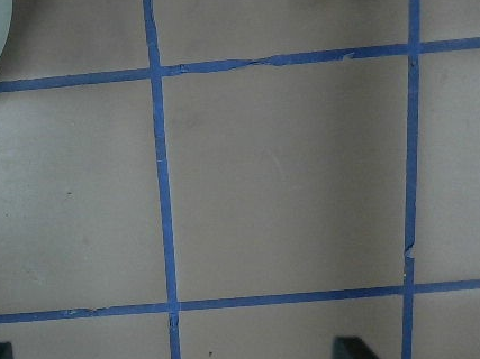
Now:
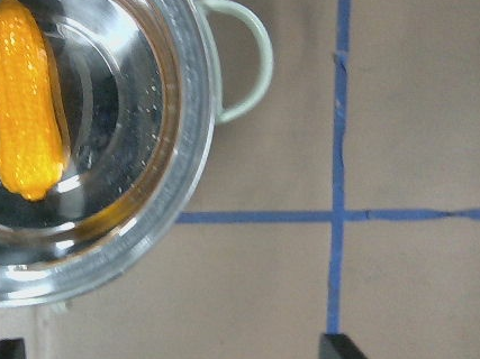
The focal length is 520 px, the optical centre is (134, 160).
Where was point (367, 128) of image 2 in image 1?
out of view
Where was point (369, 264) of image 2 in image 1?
[187, 113]
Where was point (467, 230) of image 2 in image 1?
[270, 75]
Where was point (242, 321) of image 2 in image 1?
[84, 173]
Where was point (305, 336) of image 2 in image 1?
[140, 181]
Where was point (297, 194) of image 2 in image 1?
[117, 56]
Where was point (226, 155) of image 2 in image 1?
[51, 26]
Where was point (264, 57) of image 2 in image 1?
out of view
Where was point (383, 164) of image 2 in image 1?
[190, 21]
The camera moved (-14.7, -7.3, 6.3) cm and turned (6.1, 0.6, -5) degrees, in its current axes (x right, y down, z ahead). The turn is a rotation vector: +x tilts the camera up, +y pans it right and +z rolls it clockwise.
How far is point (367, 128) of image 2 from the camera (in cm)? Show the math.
Same point in image 1: out of view, so can't triangulate
Estimated depth ≈ 41.6 cm
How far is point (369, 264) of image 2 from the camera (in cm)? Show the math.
Same point in image 1: (187, 113)
Lens distortion: small
Without the rotation = (187, 113) rotated by (-6.1, -0.6, 5) degrees = (183, 173)
Parallax in x = 183 − 369 = -186 px
Pixels from centre = 183 − 134 = 49 px
Depth = (focal length × move right − pixels from centre × move ahead) ÷ parallax = (520 × (-14.7) − 49 × 6.3) ÷ (-186) = (-7644 − 308.7) ÷ (-186) = -7952.7 ÷ (-186) = 42.8 cm
